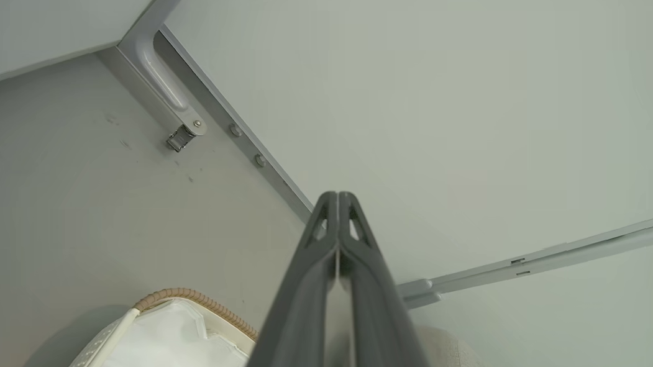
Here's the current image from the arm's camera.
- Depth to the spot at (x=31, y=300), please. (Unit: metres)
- The camera is 0.363 m from the spot at (x=31, y=300).
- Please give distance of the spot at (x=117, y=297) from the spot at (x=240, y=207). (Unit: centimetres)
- ~31.4 cm
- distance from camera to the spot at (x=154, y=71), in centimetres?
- Estimated at 53.7 cm.
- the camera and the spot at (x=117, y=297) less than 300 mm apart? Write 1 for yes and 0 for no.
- 0
